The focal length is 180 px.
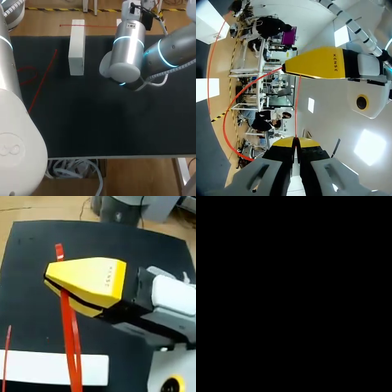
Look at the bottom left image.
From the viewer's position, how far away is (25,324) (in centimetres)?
44.8

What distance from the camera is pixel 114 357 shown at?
1.495ft

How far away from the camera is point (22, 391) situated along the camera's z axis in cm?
37.9

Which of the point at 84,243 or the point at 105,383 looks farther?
the point at 84,243

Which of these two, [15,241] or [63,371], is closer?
[63,371]

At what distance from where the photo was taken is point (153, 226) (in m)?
1.82

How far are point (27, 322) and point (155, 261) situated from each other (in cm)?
46.4

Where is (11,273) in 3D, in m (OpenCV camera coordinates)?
(-0.257, -0.071, 0.499)

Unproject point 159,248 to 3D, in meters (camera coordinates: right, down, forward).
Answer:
(0.231, -0.176, 0.636)

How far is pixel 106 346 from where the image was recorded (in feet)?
1.52

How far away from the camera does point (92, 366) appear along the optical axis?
13.21 inches

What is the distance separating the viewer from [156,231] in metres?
1.80

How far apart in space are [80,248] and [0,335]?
0.36m

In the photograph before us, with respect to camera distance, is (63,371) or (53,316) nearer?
(63,371)

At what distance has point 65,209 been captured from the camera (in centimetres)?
168.7

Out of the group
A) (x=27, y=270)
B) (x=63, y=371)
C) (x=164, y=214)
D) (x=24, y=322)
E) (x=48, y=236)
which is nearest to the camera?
(x=63, y=371)

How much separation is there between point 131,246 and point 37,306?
0.38 meters

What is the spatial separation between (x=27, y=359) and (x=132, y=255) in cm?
46.2

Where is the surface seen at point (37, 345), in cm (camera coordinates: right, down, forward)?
(-15.8, 13.1, 43.2)

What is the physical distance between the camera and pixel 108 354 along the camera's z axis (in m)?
0.46

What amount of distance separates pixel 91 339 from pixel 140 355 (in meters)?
0.15

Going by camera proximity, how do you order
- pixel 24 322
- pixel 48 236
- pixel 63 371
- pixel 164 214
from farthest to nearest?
pixel 164 214, pixel 48 236, pixel 24 322, pixel 63 371

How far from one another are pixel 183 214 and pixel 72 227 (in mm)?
2112
